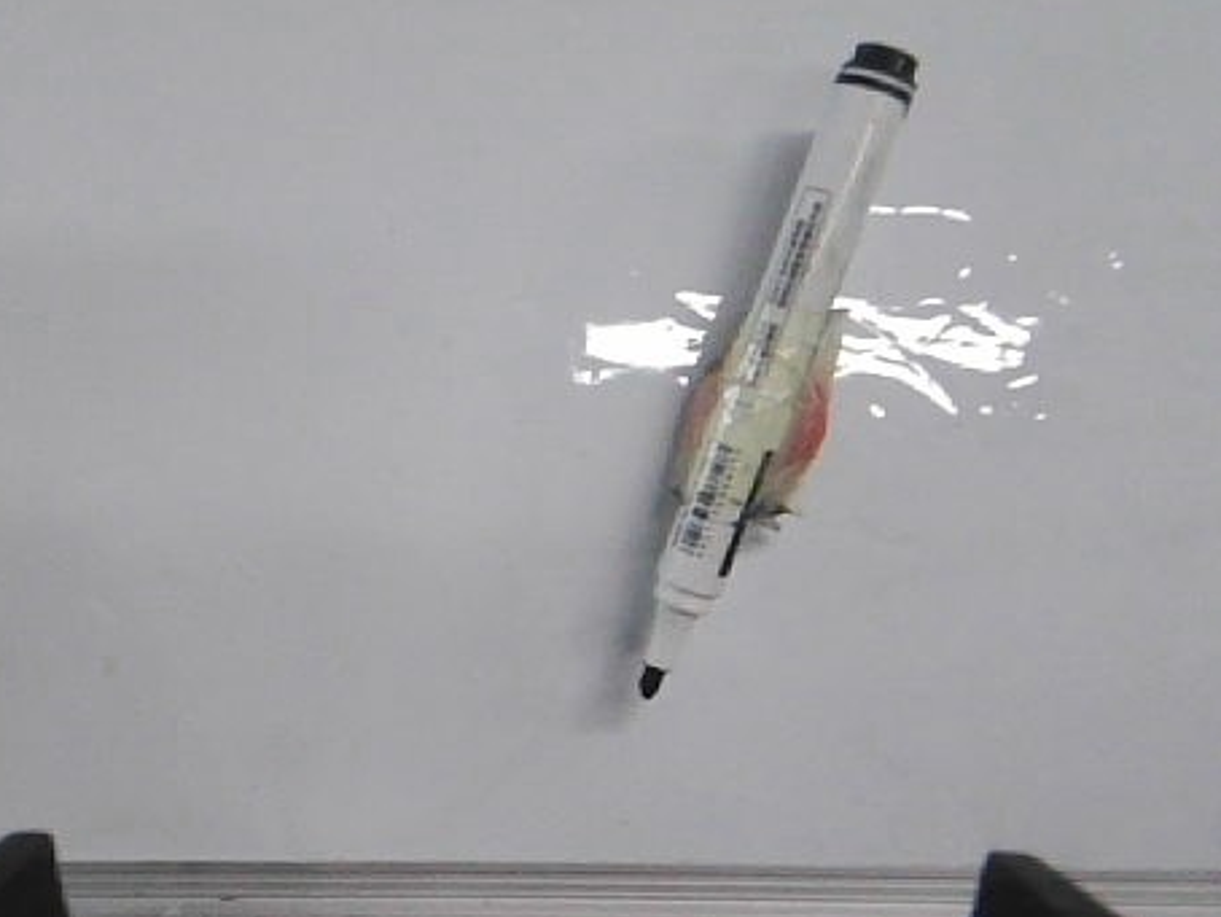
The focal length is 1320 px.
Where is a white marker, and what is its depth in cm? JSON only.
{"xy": [765, 418], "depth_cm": 26.6}
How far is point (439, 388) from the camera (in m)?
0.288
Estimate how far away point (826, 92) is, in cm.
28.0
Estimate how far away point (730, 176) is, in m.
0.282
